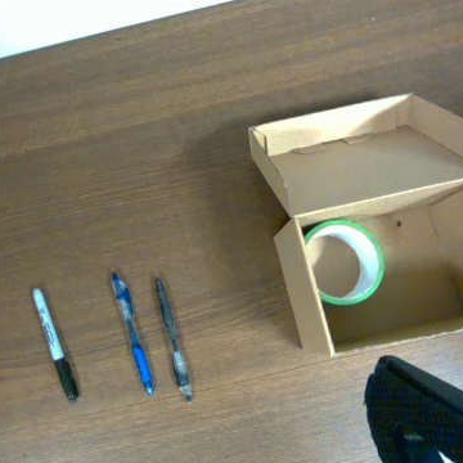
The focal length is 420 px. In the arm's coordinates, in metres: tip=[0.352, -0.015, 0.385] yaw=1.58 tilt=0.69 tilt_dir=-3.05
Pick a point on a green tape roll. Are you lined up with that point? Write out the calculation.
Green tape roll: at (344, 230)
Spot straight below the gripper: (195, 342)
Error right in the picture ≈ 0.162 m
Error up in the picture ≈ 0.120 m
Picture right, in the arm's axes = (cos(yaw), sin(yaw)) = (cos(1.58), sin(1.58)) = (-0.009, 1.000)
Picture up, in the arm's axes = (-sin(yaw), cos(yaw)) = (-1.000, -0.009)
Move = error right * picture right + error up * picture up = 0.162 * (-0.009, 1.000) + 0.120 * (-1.000, -0.009) = (-0.121, 0.161) m
Goal = tip + move = (0.352, -0.015) + (-0.121, 0.161) = (0.231, 0.146) m
Distance to move = sqrt((-0.121)^2 + 0.161^2) = 0.201 m
Lined up (within 0.02 m)? 0.201 >= 0.02, so no
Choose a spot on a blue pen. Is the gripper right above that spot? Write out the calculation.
Blue pen: at (121, 288)
Spot straight below the gripper: (195, 342)
Error right in the picture ≈ -0.087 m
Error up in the picture ≈ 0.060 m
Picture right, in the arm's axes = (cos(yaw), sin(yaw)) = (cos(1.58), sin(1.58)) = (-0.009, 1.000)
Picture up, in the arm's axes = (-sin(yaw), cos(yaw)) = (-1.000, -0.009)
Move = error right * picture right + error up * picture up = -0.087 * (-0.009, 1.000) + 0.060 * (-1.000, -0.009) = (-0.059, -0.088) m
Goal = tip + move = (0.352, -0.015) + (-0.059, -0.088) = (0.293, -0.103) m
Distance to move = sqrt((-0.059)^2 + (-0.088)^2) = 0.106 m
Lined up (within 0.02 m)? 0.106 >= 0.02, so no
